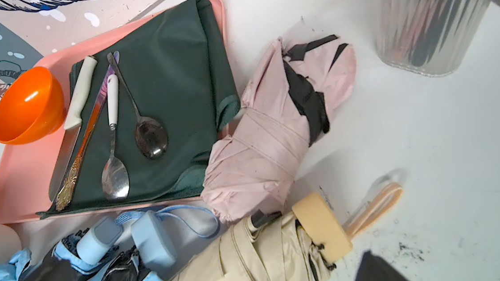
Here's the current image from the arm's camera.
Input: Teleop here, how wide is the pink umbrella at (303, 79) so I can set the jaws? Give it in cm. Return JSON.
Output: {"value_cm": 6.6}
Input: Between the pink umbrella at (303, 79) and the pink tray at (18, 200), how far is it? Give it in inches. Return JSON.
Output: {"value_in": 16.6}
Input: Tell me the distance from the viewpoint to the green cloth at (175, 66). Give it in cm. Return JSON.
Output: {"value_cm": 38.8}
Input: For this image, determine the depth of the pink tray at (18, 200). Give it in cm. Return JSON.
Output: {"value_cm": 42.8}
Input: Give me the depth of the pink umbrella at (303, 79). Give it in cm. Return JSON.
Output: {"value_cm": 25.7}
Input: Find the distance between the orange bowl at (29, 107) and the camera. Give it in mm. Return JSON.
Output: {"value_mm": 456}
